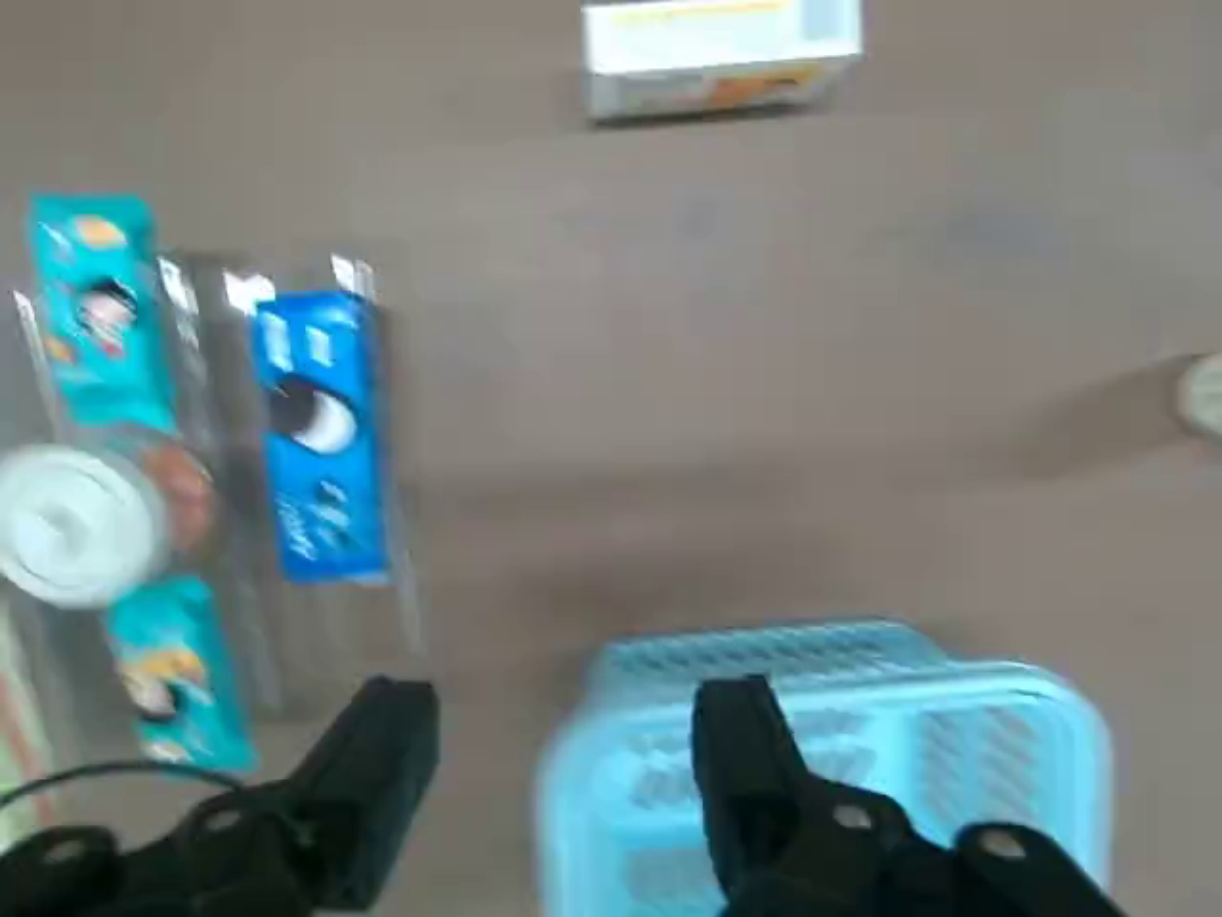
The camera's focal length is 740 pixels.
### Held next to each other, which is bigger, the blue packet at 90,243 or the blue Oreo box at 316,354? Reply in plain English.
Physically, out of the blue Oreo box at 316,354 and the blue packet at 90,243, the larger is the blue Oreo box.

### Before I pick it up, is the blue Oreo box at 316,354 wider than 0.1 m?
No

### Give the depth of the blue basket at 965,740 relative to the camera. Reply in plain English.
The blue basket at 965,740 has a depth from the camera of 0.528 m.

